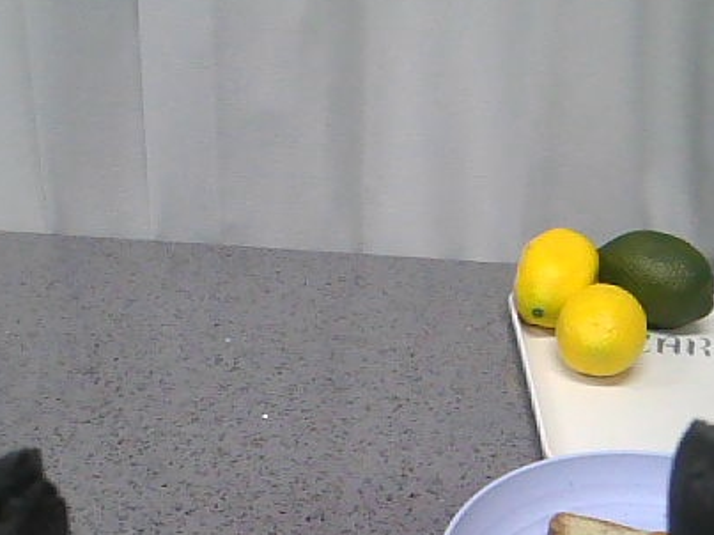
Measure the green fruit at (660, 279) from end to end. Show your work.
True span ≈ 7.8 cm
Opposite edges: (599, 279), (713, 279)
Span in the image = 713 − 599 = 114 px
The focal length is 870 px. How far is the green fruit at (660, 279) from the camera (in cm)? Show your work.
Distance = focal length × true span ÷ span in the image = 870 × 7.8 ÷ 114 = 59.5 cm
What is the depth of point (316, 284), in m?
0.703
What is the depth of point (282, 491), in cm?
45.3
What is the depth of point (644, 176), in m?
0.739
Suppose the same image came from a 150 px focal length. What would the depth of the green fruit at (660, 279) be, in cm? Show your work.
Distance = focal length × true span ÷ span in the image = 150 × 7.8 ÷ 114 = 10.3 cm
